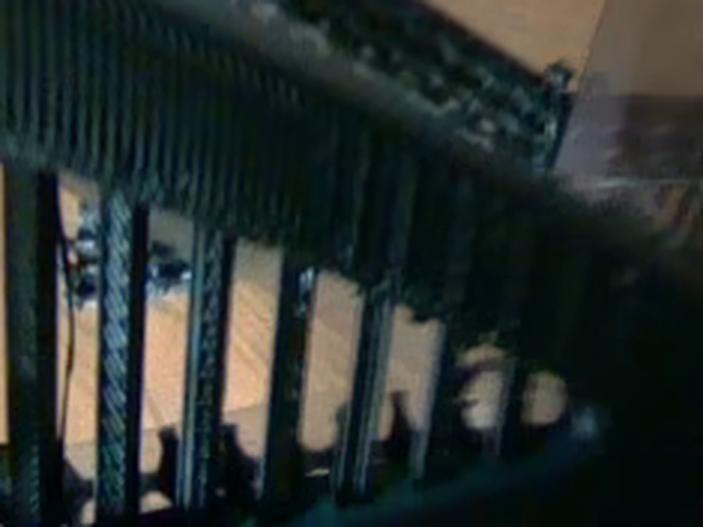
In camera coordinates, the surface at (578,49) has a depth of 0.263 m.
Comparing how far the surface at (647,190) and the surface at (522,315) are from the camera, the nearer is the surface at (522,315).
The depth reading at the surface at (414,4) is 0.136 m.
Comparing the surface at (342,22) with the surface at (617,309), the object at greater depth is the surface at (342,22).
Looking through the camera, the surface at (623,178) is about 0.119 m away.
